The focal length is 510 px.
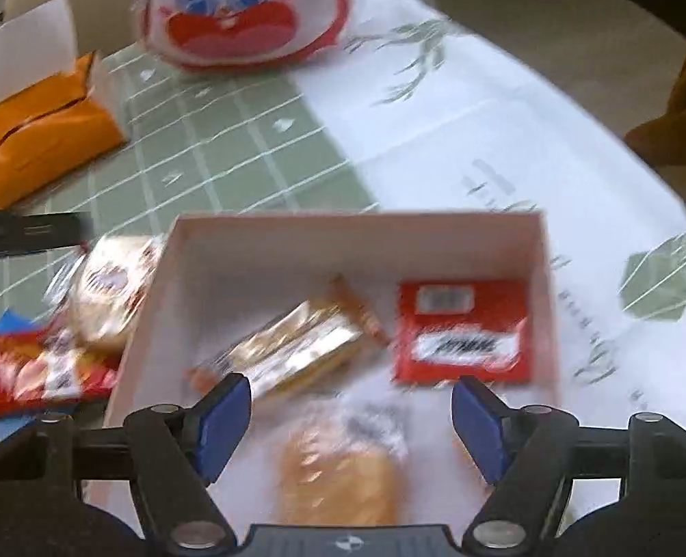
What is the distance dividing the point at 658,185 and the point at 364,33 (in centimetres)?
29.7

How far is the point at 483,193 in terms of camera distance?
1.050 ft

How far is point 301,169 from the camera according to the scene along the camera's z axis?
36.4cm

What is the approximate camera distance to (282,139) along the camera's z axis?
1.265 feet

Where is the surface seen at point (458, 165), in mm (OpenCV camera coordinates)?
(79, -77, 337)

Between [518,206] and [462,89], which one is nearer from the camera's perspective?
[518,206]

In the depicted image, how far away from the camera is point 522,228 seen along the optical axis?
23.8cm

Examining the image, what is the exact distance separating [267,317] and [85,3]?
82.2 centimetres

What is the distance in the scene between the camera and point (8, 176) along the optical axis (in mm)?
390

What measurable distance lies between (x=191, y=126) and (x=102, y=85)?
0.341ft

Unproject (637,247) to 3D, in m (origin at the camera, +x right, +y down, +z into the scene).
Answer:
(0.180, -0.018, 0.274)

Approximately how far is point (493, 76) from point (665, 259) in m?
0.198

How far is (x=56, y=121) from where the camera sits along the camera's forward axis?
0.386 m

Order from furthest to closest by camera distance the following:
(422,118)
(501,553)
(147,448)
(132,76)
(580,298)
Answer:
(132,76) → (422,118) → (580,298) → (147,448) → (501,553)

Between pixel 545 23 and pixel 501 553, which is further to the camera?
pixel 545 23

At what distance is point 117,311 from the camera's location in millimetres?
286

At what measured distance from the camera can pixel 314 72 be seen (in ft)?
1.397

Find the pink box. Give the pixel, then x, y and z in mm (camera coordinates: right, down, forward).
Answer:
(356, 230), at (7, -24, 257)
